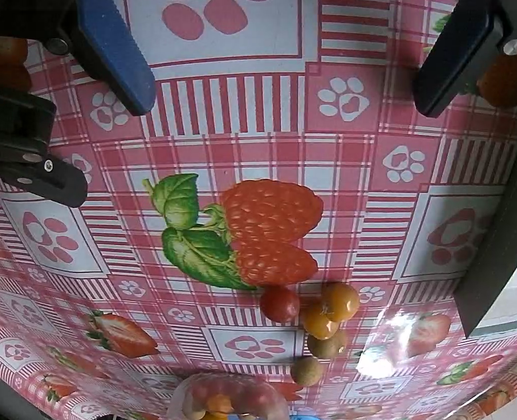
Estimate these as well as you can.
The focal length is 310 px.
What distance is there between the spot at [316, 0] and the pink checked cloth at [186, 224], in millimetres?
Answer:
about 118 mm
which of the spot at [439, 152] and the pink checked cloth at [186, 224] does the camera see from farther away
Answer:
the pink checked cloth at [186, 224]
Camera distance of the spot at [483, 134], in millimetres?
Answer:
about 111 mm
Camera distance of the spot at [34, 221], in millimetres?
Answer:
about 166 mm
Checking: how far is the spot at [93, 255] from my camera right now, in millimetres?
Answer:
about 181 mm
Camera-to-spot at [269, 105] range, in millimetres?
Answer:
about 115 mm
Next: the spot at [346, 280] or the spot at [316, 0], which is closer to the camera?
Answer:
the spot at [316, 0]
